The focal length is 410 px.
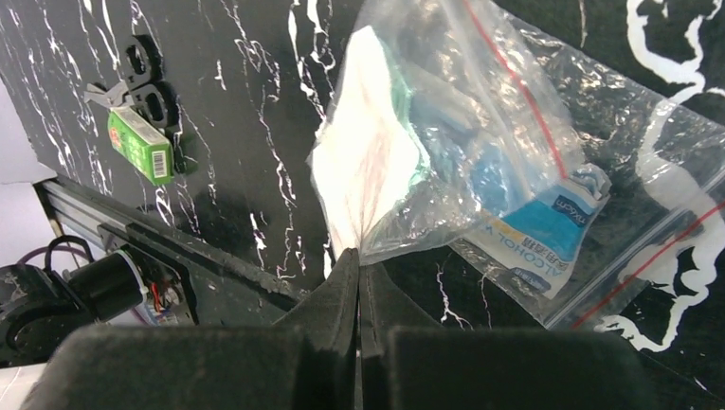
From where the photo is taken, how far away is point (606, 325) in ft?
0.474

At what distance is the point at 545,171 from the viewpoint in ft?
0.417

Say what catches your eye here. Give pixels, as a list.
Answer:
- clear bag (455, 135)

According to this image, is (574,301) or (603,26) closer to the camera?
(603,26)

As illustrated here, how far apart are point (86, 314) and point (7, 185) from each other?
362 mm

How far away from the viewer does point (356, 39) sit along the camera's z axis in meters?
0.154

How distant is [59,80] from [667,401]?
1.704ft

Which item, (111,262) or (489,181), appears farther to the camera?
(111,262)

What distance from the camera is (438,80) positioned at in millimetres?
143

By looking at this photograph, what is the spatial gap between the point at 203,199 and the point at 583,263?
25.6cm

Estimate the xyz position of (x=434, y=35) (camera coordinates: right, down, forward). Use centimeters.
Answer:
(2.5, -5.8, 14.0)

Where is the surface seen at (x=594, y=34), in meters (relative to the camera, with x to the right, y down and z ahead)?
(0.065, -0.048, 0.114)

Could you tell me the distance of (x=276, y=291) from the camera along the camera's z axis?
0.299 m

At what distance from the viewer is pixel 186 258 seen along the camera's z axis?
0.385 meters

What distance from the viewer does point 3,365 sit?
34.6 cm

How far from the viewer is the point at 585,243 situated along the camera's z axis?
133mm

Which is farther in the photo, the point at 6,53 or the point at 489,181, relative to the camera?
the point at 6,53

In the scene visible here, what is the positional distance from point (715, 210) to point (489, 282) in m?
0.079
